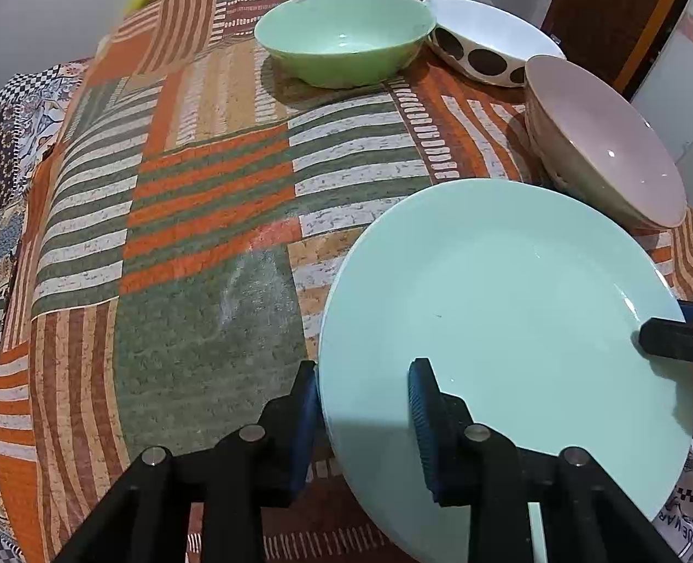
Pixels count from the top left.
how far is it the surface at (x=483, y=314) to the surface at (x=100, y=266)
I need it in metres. about 0.226 metres
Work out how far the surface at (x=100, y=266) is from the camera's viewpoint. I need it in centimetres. about 17.7 centimetres
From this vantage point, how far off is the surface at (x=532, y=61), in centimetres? about 17.0 centimetres
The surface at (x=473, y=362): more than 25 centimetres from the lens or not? nope
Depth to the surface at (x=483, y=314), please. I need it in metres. about 0.137 metres
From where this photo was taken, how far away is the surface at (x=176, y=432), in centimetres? about 13.8 centimetres
